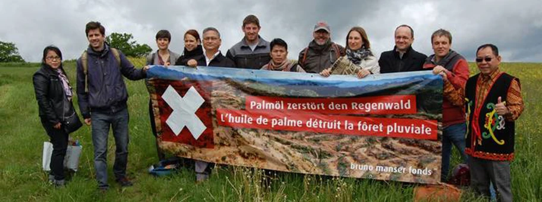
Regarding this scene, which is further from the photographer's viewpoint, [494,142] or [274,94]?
[274,94]

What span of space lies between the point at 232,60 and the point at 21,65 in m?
44.0

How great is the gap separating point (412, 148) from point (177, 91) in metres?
3.09

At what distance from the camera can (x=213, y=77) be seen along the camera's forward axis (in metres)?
5.41

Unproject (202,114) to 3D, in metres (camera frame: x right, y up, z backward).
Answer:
(-0.91, -0.18, -5.45)

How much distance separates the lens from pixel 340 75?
5008 mm

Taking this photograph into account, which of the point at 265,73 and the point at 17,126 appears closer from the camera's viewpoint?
the point at 265,73

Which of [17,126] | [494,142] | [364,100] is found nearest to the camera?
[494,142]

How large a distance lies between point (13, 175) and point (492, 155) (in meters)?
6.35

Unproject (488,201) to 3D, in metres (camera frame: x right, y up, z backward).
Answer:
(2.29, -1.06, -4.34)

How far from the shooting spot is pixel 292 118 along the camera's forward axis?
16.7ft

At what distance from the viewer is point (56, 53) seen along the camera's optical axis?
5.38 meters

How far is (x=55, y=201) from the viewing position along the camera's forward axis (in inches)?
192

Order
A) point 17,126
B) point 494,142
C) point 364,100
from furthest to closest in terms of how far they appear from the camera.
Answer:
point 17,126
point 364,100
point 494,142

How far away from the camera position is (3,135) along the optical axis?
9039mm

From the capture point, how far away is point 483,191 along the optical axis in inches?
174

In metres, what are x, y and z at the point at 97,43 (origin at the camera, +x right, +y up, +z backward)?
(-2.17, 0.73, -5.16)

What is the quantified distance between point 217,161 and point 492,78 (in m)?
3.35

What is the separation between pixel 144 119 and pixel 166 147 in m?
2.90

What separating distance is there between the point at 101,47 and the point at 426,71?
3.98 m

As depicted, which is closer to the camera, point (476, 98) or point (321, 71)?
point (476, 98)

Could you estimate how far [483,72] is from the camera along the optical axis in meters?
4.16

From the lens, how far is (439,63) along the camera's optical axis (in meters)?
4.89
